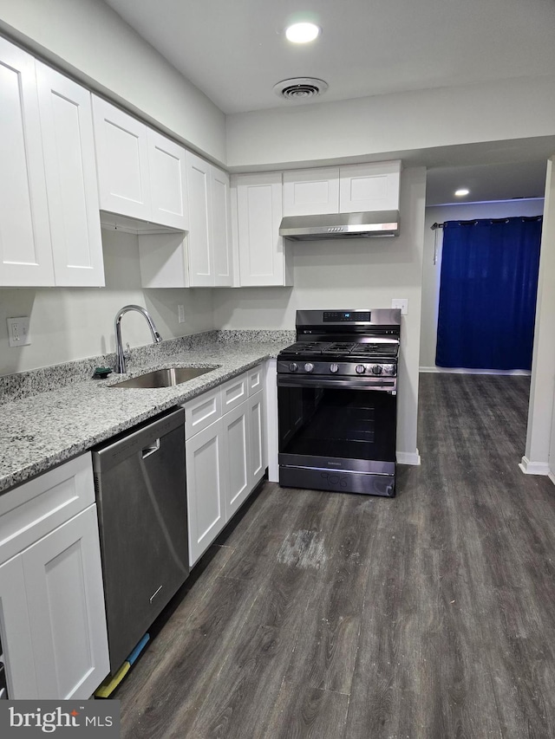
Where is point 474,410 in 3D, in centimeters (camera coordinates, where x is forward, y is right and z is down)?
(481, 209, 43)

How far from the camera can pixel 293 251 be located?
11.3 ft

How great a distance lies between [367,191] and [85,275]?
1981mm

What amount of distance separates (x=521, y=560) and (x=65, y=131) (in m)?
2.73

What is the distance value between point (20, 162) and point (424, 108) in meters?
2.26

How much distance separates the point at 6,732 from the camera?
43.4 inches

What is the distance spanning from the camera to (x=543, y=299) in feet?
10.0

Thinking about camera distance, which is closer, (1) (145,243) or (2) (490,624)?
(2) (490,624)

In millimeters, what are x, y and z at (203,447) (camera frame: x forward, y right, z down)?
(2111, -344, 362)

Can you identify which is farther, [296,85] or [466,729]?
[296,85]

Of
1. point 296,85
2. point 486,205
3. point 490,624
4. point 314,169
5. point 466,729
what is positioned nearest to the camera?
point 466,729

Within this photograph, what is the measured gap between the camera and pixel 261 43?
84.7 inches

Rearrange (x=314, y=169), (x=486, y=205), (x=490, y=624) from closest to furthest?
(x=490, y=624) < (x=314, y=169) < (x=486, y=205)

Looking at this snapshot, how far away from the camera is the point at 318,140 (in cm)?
289

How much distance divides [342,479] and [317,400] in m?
0.55

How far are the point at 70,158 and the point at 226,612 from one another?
6.20 ft

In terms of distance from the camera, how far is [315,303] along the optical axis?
348 cm

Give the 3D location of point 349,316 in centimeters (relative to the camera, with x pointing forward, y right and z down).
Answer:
(338, 54, -39)

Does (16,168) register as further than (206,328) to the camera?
No

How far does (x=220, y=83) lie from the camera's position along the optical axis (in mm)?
2562

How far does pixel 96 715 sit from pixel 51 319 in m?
1.52

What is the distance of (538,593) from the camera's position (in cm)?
198

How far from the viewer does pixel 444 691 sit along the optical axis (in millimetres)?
1512
